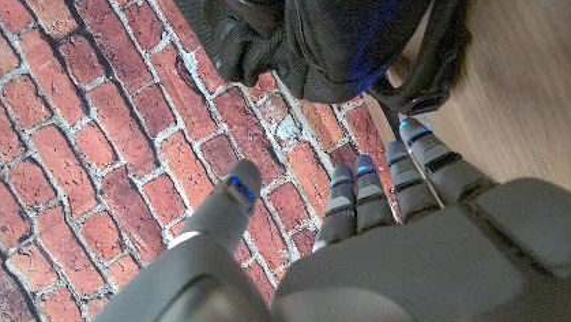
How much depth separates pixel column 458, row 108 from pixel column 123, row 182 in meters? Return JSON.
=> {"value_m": 0.412}
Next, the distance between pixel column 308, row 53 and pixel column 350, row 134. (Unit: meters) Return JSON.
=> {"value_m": 0.458}
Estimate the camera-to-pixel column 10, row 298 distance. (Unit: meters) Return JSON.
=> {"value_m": 0.677}
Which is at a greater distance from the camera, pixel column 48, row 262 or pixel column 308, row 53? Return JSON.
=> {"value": "pixel column 48, row 262"}
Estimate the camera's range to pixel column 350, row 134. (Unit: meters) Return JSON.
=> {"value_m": 0.595}
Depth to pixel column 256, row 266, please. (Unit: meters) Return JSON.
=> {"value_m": 0.634}
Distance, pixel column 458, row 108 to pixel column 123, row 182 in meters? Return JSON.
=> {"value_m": 0.625}
